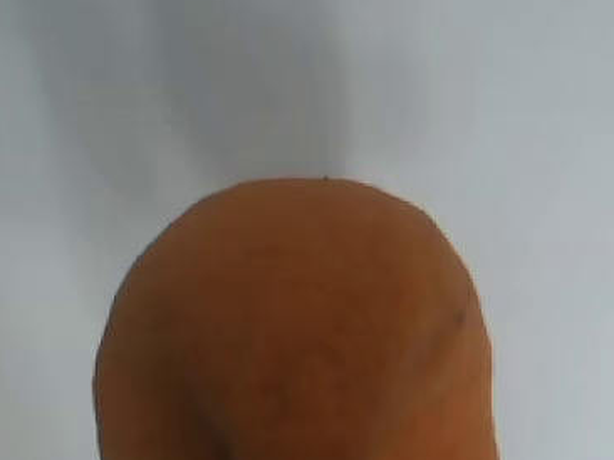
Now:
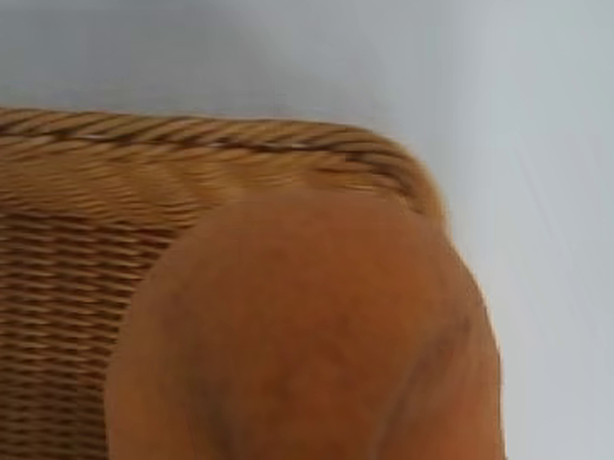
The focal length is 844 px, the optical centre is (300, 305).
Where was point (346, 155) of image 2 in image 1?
out of view
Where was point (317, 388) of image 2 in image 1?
moved
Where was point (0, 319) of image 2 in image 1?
out of view
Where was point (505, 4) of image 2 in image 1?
out of view
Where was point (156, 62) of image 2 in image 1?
out of view
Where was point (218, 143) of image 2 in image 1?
out of view
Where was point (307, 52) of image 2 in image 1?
out of view
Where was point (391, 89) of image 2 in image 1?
out of view
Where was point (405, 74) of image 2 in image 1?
out of view
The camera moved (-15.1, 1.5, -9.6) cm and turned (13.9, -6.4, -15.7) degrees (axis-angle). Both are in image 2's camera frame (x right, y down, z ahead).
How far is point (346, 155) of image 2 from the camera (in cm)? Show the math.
Same point in image 1: out of view, so can't triangulate
Depth ≈ 25.8 cm
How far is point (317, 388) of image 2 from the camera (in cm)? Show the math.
Same point in image 1: it moved, so can't triangulate
Depth ≈ 10.2 cm
